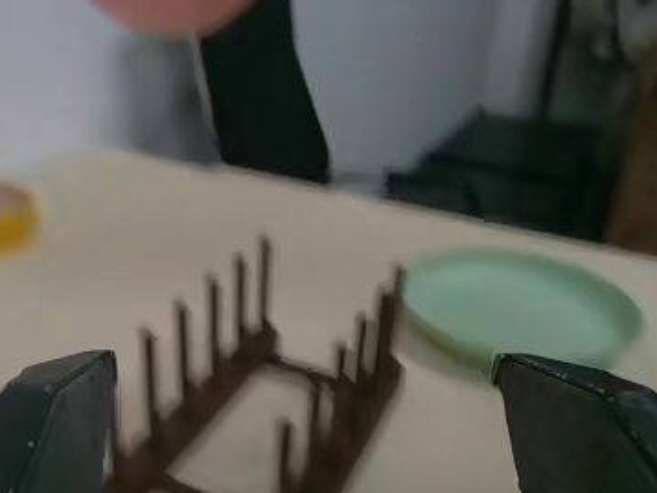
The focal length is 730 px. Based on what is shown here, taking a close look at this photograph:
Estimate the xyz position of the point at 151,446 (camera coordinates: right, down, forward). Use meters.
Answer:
(-0.096, 0.109, 0.380)

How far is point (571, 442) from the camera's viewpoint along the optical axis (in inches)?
3.33

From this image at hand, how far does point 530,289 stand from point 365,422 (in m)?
0.266

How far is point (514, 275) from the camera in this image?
0.651m

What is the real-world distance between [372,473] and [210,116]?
64.8 centimetres

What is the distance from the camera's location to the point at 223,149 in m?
0.963

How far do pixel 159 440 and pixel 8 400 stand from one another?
0.330m

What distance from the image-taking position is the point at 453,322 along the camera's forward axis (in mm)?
561

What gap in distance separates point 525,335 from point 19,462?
1.723 ft

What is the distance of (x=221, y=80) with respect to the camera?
92.7 centimetres

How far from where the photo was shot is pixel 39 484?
6.4 centimetres

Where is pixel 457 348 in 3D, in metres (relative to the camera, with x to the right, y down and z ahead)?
(0.090, 0.073, 0.521)

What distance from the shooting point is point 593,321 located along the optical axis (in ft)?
1.928

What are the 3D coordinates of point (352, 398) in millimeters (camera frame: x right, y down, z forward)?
(14, 89, 421)

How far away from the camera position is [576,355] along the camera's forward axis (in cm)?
53.6

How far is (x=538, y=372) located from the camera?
0.313 feet

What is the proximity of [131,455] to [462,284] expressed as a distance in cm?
34.6
